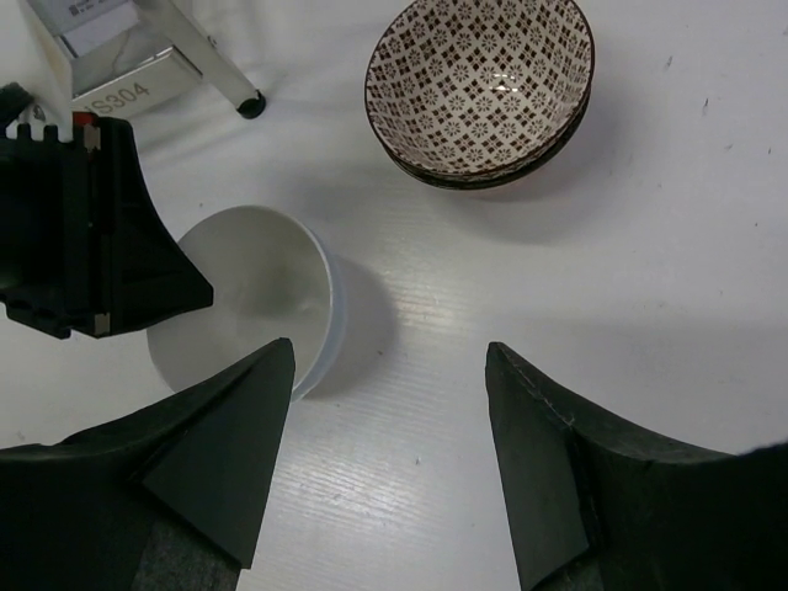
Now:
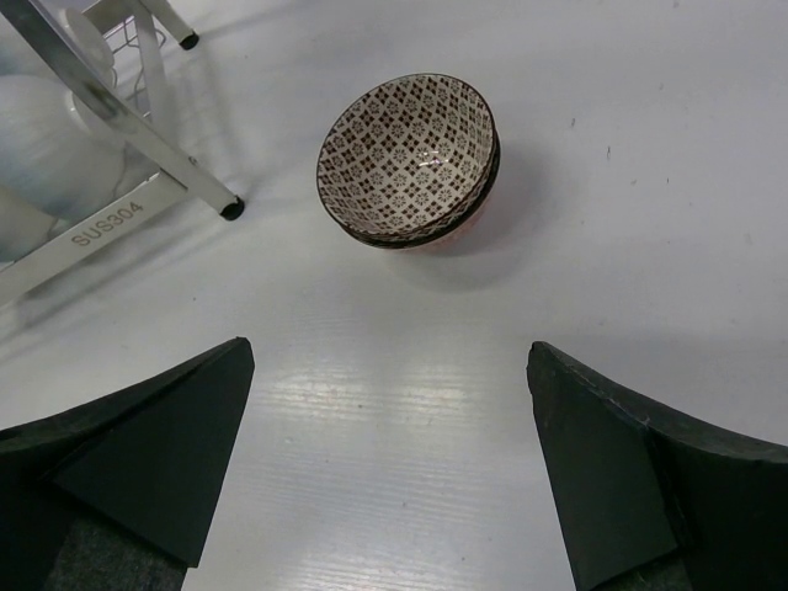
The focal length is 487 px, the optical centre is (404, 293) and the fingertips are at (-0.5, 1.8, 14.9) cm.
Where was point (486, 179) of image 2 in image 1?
[570, 123]
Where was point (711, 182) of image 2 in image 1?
out of view
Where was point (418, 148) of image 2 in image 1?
[483, 66]
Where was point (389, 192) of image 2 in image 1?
[442, 116]
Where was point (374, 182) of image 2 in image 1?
[427, 101]
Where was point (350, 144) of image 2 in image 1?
[407, 50]
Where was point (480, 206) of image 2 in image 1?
[557, 153]
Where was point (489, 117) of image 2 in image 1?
[589, 44]
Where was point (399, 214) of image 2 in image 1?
[451, 145]
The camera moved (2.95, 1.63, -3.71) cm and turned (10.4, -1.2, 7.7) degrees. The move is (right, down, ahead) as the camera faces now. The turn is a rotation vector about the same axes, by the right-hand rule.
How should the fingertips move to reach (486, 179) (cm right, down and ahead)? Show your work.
Same point in image 1: (570, 123)
Lens distortion: small
With the camera's turn undone = (570, 123) rotated by (-10.4, 1.2, -7.7) degrees = (556, 196)
Shift in x = 556 − 486 = 70 px
Pixels from centre = 556 − 404 = 152 px
Depth = (focal length × move right − pixels from centre × move ahead) / shift = (487 × 2.95 − 152 × (-3.71)) / 70 = (1436.65 − (-563.92)) / 70 = 2000.57 / 70 = 28.6 cm
Right of the camera = (x − centre x) × depth / focal length = (486 − 404) × 28.6 / 487 = 4.8 cm
Down from the camera = (y − centre y) × depth / focal length = (179 − 293) × 28.6 / 487 = -6.7 cm
From the fingertips = (right, down, depth) − fingertips = (4.8, -6.7, 28.6) − (-0.5, 1.8, 14.9) = (5.3, -8.5, 13.7) cm
Would the fingertips close on that exact spot? no
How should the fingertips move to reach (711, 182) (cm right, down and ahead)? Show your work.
Same point in image 1: out of view, so can't triangulate
Depth ≈ 30.2 cm
Right of the camera ≈ 19.3 cm
Down from the camera ≈ -7.0 cm
From the fingertips = (right, down, depth) − fingertips = (19.3, -7.0, 30.2) − (-0.5, 1.8, 14.9) = (19.8, -8.8, 15.3) cm
Would the fingertips close on that exact spot? no
